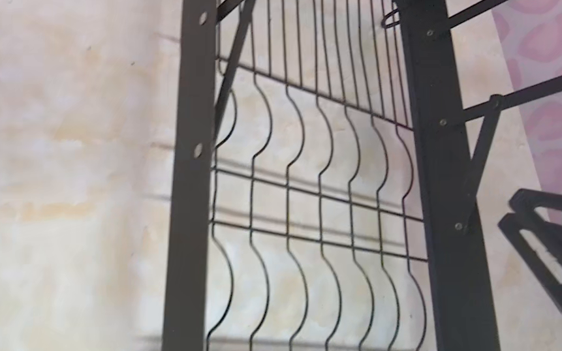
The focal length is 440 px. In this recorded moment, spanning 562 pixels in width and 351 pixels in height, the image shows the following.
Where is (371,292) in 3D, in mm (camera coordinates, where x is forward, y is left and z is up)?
(438, -74, -99)

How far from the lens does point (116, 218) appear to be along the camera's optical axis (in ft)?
0.943

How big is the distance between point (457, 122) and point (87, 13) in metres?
0.347

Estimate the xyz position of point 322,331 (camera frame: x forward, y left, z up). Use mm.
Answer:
(388, -29, -120)

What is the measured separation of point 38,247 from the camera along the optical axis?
0.247 m

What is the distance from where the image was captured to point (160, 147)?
1.065 ft

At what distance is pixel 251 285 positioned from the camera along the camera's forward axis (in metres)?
0.351

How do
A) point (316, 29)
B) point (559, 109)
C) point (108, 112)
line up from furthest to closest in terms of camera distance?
1. point (559, 109)
2. point (316, 29)
3. point (108, 112)

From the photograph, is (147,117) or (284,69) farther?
(284,69)

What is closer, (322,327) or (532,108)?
(322,327)

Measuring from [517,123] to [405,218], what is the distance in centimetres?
34.7

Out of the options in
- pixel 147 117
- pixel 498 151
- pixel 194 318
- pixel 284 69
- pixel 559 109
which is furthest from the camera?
pixel 559 109

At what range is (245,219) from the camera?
36.1cm

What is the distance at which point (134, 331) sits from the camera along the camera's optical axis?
27.8 cm

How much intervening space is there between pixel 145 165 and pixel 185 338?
4.98 inches

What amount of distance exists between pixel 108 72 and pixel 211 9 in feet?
0.287

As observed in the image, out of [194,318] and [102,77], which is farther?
[102,77]

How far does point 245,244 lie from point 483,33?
21.35 inches

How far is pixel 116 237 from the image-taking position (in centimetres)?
28.4

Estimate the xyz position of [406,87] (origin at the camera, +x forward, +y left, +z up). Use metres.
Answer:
(0.556, -0.130, 0.093)

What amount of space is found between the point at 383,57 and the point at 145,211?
350mm

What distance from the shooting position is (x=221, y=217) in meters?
0.346

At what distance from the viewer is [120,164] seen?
299 millimetres
